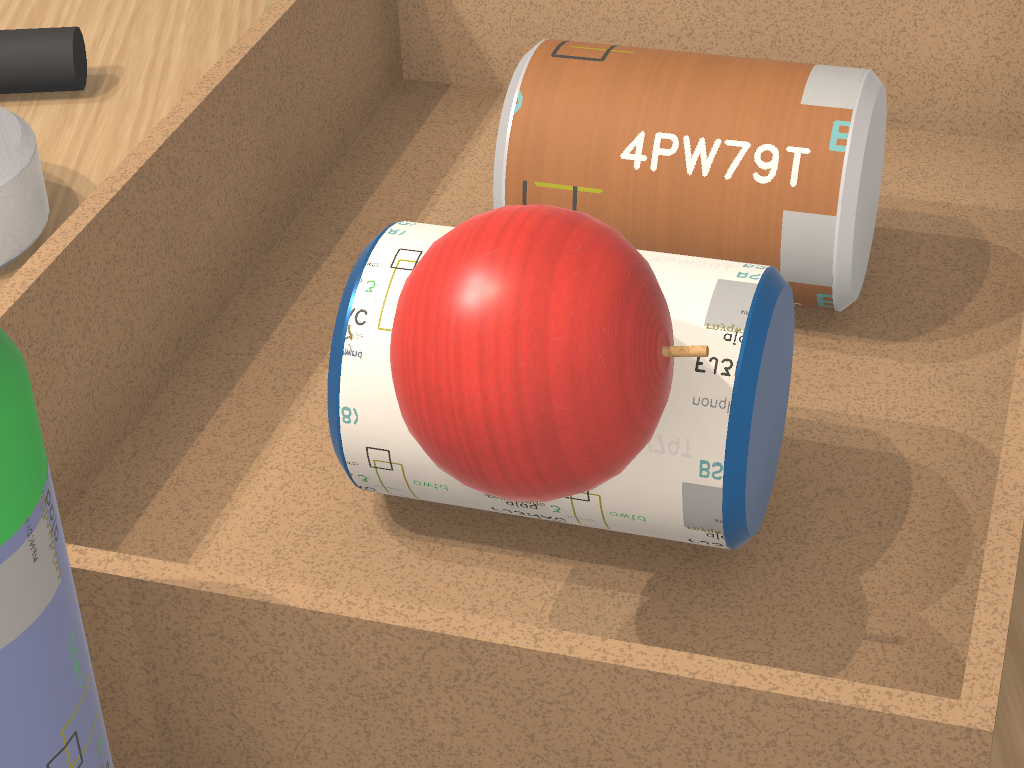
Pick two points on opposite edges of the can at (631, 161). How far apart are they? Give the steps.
Actual span ≈ 12.0 cm
Opposite edges: (496, 145), (879, 193)
Span in pixels = √((879 − 496)² + (193 − 145)²) = 386 px
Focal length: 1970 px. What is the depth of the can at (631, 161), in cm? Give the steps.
Distance = focal length × actual span ÷ span in pixels = 1970 × 12.0 ÷ 386 = 61.2 cm
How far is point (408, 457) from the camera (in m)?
0.507
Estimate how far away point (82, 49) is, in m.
0.769
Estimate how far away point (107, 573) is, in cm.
41.2
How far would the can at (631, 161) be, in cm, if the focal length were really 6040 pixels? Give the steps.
Distance = focal length × actual span ÷ span in pixels = 6040 × 12.0 ÷ 386 = 187.8 cm
